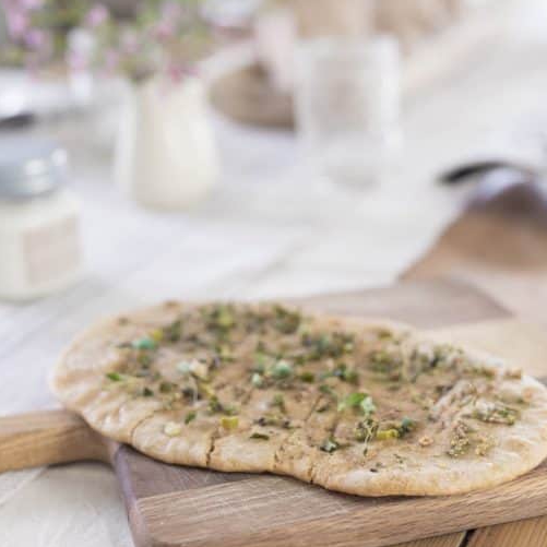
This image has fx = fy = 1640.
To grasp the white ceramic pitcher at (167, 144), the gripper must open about 71 mm.
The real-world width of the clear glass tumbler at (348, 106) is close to 80 mm.
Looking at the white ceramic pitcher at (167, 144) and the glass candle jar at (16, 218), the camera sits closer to the glass candle jar.
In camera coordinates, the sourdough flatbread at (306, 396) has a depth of 865 mm.
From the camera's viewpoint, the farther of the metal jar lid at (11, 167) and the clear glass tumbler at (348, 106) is the clear glass tumbler.
